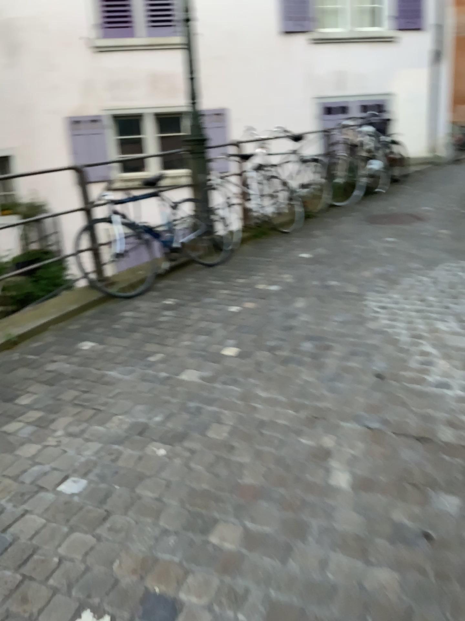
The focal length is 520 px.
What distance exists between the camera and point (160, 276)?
15.2 feet

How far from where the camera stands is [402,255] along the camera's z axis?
464cm

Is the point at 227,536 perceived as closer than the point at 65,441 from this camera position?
Yes

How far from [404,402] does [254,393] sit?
0.69 metres

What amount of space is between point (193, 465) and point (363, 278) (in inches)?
101

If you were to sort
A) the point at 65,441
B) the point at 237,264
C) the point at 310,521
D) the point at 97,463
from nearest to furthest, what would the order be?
the point at 310,521
the point at 97,463
the point at 65,441
the point at 237,264

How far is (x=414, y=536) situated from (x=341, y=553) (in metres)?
0.24

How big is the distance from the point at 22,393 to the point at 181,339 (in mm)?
974

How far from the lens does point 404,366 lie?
2.67 m

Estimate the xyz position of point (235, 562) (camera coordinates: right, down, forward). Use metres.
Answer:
(0.01, 0.77, 1.54)

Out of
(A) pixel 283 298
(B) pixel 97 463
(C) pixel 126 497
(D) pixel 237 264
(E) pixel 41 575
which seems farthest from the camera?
(D) pixel 237 264

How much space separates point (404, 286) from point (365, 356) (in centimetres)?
125

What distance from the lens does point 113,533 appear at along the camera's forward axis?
5.52 ft

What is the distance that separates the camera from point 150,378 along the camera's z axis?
2.73 meters

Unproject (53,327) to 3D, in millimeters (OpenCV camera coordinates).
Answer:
(-1225, 163, 3555)

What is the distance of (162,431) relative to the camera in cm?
223

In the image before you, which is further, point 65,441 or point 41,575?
point 65,441

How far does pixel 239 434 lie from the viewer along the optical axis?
2.19m

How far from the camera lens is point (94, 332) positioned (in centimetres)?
343

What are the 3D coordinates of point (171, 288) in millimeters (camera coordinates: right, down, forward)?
(-491, -124, 4266)

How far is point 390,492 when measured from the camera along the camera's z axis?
5.84 feet

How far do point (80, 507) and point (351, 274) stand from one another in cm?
303

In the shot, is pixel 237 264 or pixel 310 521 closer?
pixel 310 521
